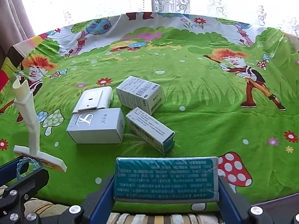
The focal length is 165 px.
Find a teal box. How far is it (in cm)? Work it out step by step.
Position in the image: (166, 178)
Opposite edges: (165, 157), (166, 203)
Size in the image = √((166 - 165)² + (203 - 157)²) = 46 px
Real size ≈ 3.0 cm
Depth = focal length · real size / size in the image = 165 · 3.0 / 46 = 10.8 cm
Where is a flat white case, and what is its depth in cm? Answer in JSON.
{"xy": [94, 101], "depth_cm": 25.0}
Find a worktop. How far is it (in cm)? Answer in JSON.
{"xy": [204, 95], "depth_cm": 30.4}
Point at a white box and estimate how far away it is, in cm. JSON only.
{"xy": [96, 125], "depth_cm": 22.0}
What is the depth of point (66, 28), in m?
0.493
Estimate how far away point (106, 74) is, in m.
0.358
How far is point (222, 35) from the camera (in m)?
0.479
